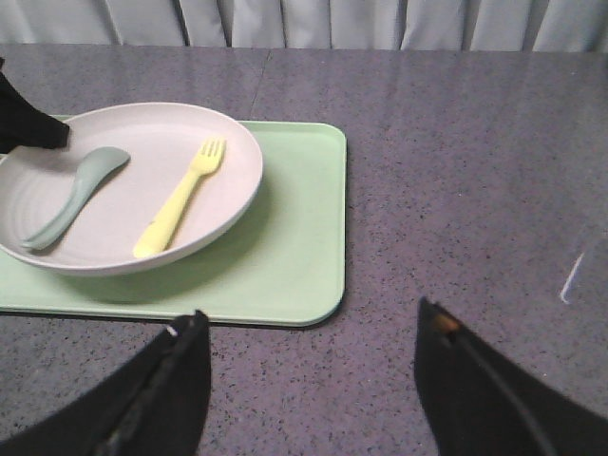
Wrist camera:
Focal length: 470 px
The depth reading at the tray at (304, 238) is sixteen inches.
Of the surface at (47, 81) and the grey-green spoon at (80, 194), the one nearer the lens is the grey-green spoon at (80, 194).
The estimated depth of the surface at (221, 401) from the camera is twelve inches.
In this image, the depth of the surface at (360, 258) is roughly fifteen inches.
